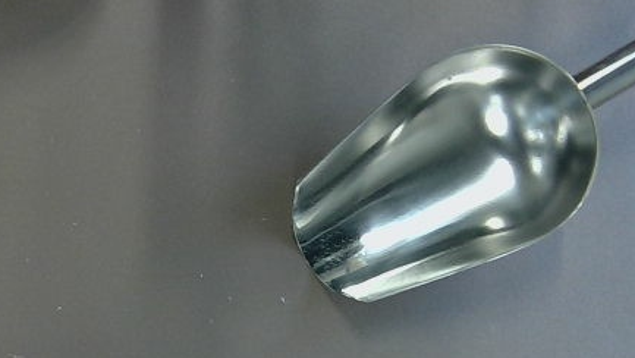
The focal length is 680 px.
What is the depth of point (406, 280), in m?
0.34
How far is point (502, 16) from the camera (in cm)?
36.7
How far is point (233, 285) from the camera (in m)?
0.35
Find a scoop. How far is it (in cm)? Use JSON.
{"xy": [452, 172], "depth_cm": 33.0}
